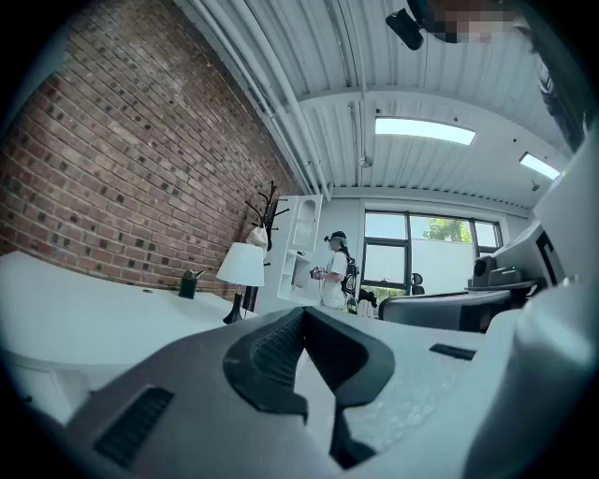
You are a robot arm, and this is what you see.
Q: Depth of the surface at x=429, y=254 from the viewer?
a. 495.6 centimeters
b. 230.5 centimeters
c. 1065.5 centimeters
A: b.
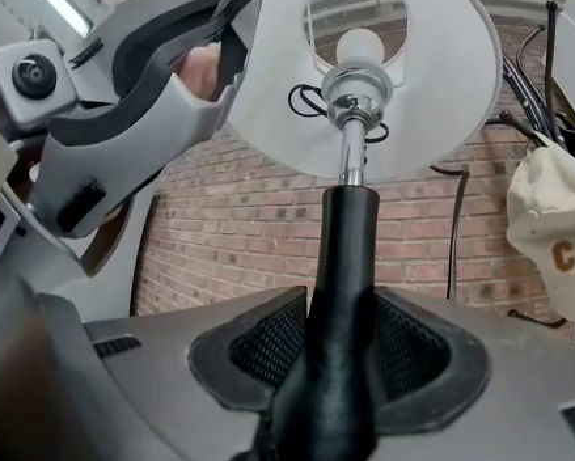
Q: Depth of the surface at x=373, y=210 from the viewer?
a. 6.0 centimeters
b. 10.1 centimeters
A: b.
